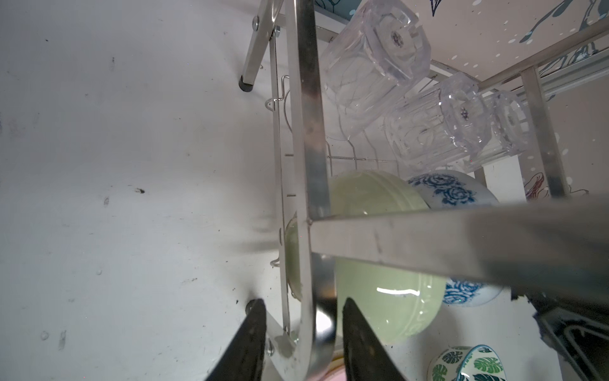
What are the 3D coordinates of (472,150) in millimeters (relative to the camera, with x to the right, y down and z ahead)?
(146, -29, 185)

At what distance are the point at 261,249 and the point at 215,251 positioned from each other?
46mm

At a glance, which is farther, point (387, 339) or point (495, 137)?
point (495, 137)

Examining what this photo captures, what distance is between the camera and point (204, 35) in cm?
23.7

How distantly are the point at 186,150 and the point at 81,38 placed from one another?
0.121 meters

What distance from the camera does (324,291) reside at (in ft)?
0.280

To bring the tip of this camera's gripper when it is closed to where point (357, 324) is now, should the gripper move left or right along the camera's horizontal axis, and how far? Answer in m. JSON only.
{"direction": "right", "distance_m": 0.020}

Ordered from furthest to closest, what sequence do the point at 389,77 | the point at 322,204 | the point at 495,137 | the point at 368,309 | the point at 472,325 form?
the point at 472,325
the point at 495,137
the point at 389,77
the point at 368,309
the point at 322,204

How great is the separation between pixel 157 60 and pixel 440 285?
0.292 meters

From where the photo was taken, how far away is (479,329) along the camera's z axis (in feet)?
1.217

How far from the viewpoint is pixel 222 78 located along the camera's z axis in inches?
9.37

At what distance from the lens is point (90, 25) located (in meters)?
0.192

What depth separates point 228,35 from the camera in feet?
0.818

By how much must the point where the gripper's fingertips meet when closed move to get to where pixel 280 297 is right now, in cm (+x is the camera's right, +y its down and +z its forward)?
(-2.4, 6.0, 13.4)

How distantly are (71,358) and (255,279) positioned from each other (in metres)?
0.138

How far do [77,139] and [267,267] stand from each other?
0.639 feet

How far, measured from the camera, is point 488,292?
161 millimetres

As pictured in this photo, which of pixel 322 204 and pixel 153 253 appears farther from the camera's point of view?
pixel 153 253

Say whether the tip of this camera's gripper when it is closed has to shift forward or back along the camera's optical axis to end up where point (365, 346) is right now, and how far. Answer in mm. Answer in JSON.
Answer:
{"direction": "back", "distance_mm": 26}

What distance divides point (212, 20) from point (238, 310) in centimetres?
29.3

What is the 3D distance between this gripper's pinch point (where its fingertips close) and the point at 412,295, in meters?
0.060

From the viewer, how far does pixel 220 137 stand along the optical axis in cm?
22.7

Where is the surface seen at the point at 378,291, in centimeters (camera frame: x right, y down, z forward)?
(3.8, 5.1, 10.9)

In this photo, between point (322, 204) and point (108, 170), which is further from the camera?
point (108, 170)

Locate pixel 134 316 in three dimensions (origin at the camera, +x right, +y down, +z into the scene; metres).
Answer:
(-0.137, 0.099, 0.174)

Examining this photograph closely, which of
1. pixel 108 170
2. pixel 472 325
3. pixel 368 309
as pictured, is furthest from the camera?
pixel 472 325

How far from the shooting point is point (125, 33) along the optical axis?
204 mm
